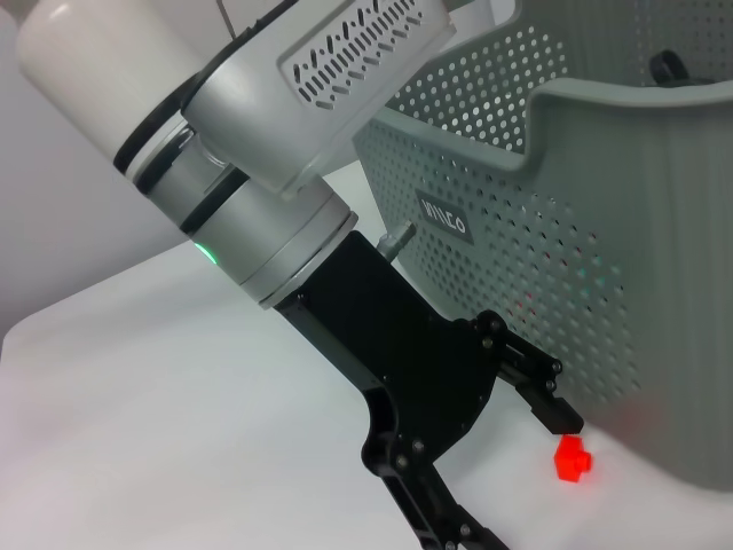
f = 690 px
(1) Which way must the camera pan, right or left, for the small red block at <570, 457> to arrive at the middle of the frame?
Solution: right
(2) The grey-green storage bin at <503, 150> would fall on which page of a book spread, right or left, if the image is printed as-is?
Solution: right
